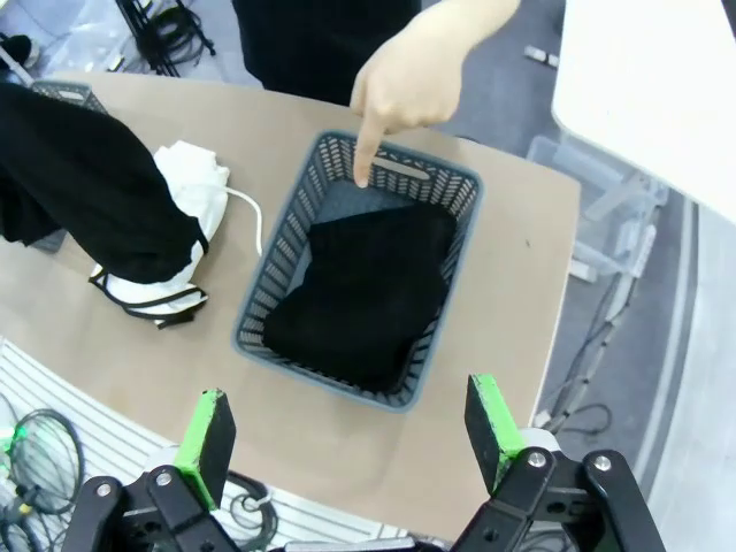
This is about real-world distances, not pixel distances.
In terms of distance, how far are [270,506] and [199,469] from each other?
66.3cm

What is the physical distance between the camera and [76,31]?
1684 millimetres

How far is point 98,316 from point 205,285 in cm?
20.9

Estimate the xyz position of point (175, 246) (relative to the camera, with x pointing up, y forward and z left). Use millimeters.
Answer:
(42, 416, 207)

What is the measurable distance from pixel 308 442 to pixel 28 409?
71.0 centimetres

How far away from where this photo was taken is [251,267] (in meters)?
0.604

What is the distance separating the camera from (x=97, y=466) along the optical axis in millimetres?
676

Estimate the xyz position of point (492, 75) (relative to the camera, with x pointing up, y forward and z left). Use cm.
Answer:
(96.0, 168.6, -56.7)

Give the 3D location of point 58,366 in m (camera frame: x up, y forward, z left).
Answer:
(-0.140, 0.578, 0.541)

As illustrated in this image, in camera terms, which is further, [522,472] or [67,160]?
[67,160]

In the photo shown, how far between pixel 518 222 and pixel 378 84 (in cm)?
37.3

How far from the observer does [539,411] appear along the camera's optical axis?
1412mm

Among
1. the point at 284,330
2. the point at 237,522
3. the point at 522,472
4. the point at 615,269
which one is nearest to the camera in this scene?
the point at 522,472

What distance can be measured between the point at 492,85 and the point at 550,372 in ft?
4.094

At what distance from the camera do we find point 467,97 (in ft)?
5.456

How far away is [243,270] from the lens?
60.3cm

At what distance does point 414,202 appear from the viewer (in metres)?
0.610

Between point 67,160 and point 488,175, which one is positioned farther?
point 488,175

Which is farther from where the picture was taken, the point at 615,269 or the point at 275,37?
the point at 615,269

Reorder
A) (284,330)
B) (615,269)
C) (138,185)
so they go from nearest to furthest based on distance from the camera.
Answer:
(138,185) → (284,330) → (615,269)

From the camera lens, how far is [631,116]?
0.669 meters

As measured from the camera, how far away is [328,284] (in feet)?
1.719

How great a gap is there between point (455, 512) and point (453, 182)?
1.496 feet
